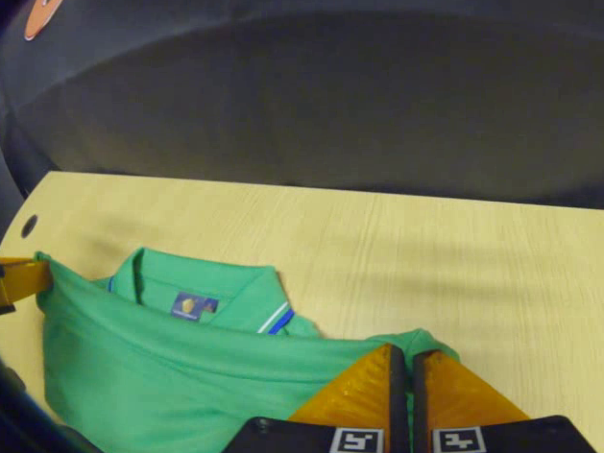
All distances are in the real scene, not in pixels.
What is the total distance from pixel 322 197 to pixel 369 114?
103 mm

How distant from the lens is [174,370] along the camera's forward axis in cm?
18.5

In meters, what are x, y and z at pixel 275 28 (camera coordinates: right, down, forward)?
(-0.034, -0.156, 0.177)

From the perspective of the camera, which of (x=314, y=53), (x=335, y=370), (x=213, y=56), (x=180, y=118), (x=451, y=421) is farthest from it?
(x=180, y=118)

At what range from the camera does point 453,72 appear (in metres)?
0.165

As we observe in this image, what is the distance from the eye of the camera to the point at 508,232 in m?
0.217

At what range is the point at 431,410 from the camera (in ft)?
0.257

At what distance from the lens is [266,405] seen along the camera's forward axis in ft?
0.529

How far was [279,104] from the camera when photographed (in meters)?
0.232

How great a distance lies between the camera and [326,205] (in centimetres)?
28.1

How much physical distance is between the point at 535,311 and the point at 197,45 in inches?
13.87

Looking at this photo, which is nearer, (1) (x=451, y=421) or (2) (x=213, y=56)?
(1) (x=451, y=421)

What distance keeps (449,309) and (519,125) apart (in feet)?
0.554

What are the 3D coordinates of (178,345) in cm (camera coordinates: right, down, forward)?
(-9.7, 9.5, 19.4)

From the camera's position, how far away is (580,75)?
12.2 centimetres

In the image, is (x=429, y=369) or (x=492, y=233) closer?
(x=429, y=369)

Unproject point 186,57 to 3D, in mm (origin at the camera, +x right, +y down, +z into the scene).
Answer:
(-115, -156, 214)

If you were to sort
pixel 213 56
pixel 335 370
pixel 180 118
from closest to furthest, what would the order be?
1. pixel 335 370
2. pixel 213 56
3. pixel 180 118

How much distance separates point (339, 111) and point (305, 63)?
0.170 ft

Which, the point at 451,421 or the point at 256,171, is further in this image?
the point at 256,171

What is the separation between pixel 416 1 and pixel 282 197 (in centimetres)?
22.4

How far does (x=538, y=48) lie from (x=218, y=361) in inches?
12.55

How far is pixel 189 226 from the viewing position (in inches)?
11.62
